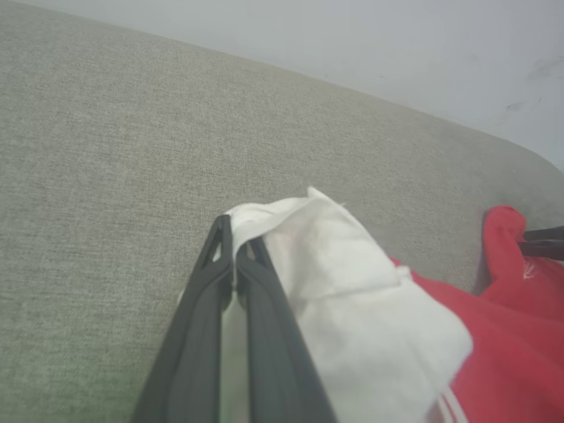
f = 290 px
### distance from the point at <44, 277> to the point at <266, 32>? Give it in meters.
0.492 m

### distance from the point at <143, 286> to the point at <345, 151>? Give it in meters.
0.204 m

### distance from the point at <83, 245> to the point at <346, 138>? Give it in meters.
0.238 m

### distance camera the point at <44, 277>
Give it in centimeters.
11.2 cm

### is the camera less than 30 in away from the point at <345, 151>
yes

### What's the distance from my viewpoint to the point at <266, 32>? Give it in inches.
18.5 in

